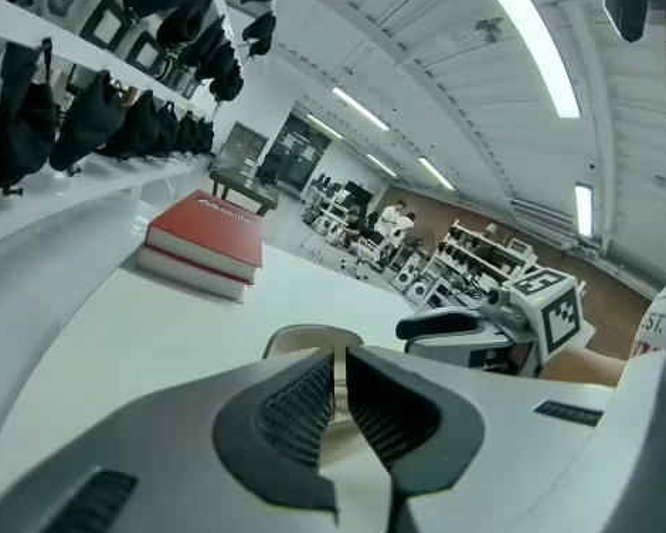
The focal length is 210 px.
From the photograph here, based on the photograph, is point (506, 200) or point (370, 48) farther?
point (506, 200)

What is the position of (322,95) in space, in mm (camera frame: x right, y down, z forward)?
(-241, -3624, 3717)

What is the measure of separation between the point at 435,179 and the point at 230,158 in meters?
4.644

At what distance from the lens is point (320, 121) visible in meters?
3.981

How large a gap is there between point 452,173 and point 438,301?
3.035 metres

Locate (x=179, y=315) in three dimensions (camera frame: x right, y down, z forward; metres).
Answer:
(-0.193, 0.066, 0.237)

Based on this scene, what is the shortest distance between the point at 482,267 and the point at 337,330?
4369 millimetres

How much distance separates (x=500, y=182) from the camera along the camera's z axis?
2.993 metres

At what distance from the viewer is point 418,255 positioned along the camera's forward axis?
4349 mm

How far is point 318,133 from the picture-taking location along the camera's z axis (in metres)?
4.124

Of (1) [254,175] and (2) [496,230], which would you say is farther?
(1) [254,175]

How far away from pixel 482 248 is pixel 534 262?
102.7 centimetres

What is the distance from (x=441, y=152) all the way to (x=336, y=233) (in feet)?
8.979

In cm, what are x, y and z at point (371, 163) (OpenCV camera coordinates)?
(92.6, -242.5, 464.6)

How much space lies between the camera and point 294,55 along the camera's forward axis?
2.779 metres

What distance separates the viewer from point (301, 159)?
14.155 ft

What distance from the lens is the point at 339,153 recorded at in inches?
172.09

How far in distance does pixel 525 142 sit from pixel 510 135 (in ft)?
0.691

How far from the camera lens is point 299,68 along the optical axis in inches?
115.75

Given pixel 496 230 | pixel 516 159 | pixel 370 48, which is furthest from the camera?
pixel 496 230

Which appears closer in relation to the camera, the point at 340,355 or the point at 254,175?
the point at 340,355

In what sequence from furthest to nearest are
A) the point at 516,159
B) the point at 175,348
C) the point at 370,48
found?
the point at 516,159, the point at 370,48, the point at 175,348

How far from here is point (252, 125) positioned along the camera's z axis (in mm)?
3797
